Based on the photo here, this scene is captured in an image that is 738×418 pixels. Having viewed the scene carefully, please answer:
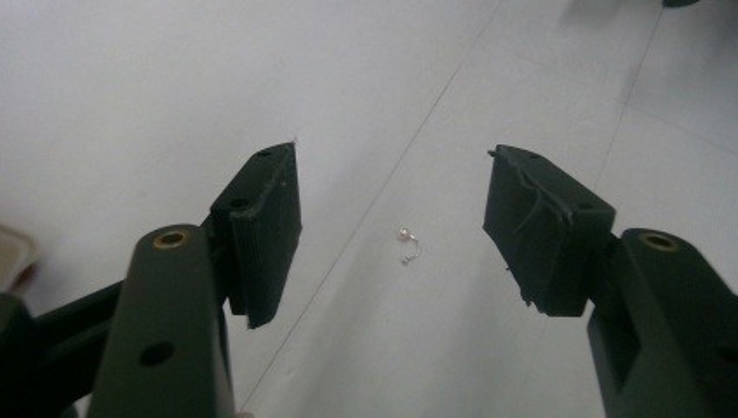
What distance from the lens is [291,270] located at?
0.161m

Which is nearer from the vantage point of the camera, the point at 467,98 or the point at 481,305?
the point at 481,305

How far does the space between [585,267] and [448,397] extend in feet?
0.316

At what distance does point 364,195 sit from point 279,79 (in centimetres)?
8.2

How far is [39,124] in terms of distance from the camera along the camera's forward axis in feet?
0.605

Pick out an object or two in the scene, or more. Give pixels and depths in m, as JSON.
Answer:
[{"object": "white table", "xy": [174, 86], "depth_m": 0.196}, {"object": "tiny pearl earring", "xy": [406, 244], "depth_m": 0.168}]

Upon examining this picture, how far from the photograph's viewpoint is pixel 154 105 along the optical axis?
191 mm

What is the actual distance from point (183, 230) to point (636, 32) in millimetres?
283

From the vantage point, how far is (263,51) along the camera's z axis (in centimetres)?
20.9

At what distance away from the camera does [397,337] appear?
15.2cm

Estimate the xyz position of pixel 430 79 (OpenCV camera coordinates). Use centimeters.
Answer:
(3.5, -7.1, 20.8)

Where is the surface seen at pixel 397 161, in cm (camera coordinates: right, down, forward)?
(1.5, -2.3, 18.5)

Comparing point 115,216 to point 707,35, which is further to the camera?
point 707,35

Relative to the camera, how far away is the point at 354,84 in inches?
7.99

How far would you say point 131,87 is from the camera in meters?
0.195

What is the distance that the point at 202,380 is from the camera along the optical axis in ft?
0.161

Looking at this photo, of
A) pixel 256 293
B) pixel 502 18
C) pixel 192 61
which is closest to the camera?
pixel 256 293

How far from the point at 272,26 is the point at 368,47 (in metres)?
0.057
